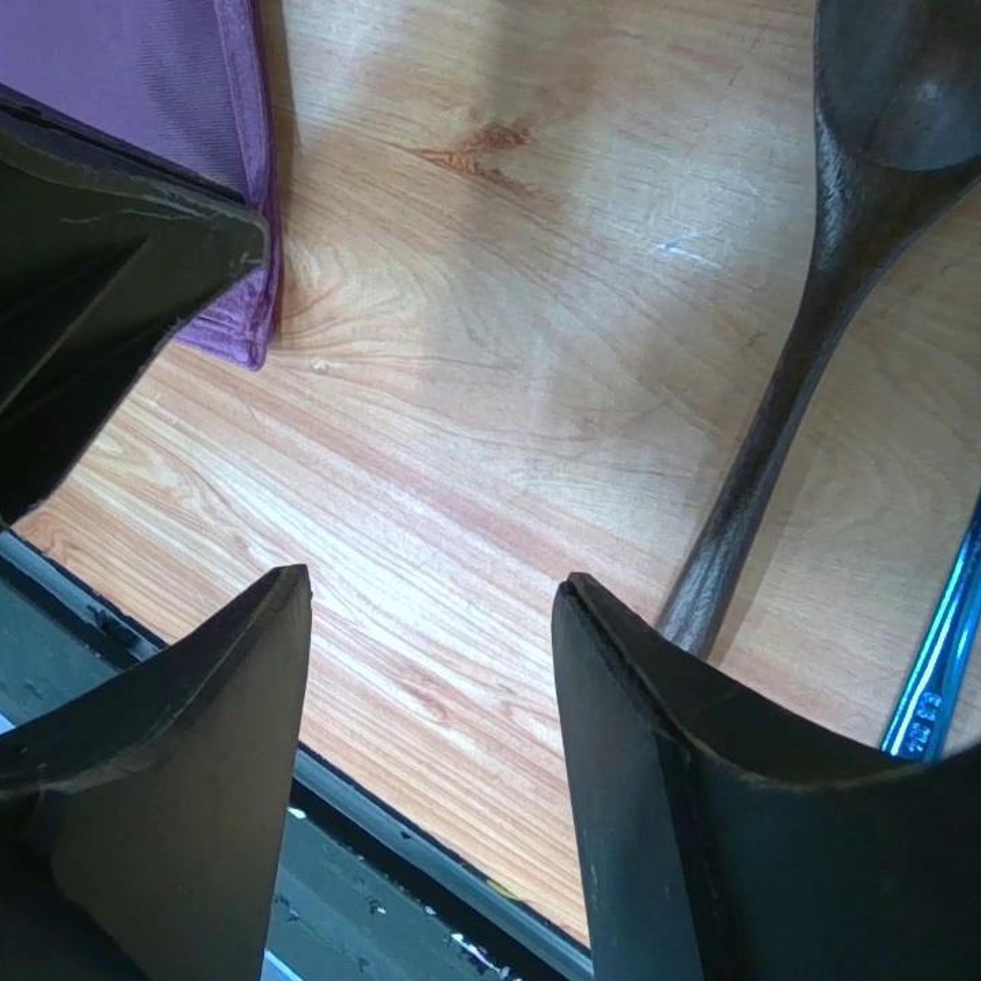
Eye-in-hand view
[INFO] hand lateral shift for the spoon at x=947, y=72: right: 0.060 meters
[INFO] side offset from the fingertips to the cloth at x=147, y=66: left: 0.062 meters
[INFO] the cloth at x=147, y=66 forward offset from the gripper tips along the approach axis: 0.112 meters
[INFO] the spoon at x=947, y=72 depth along approach from the gripper tips: 0.019 meters
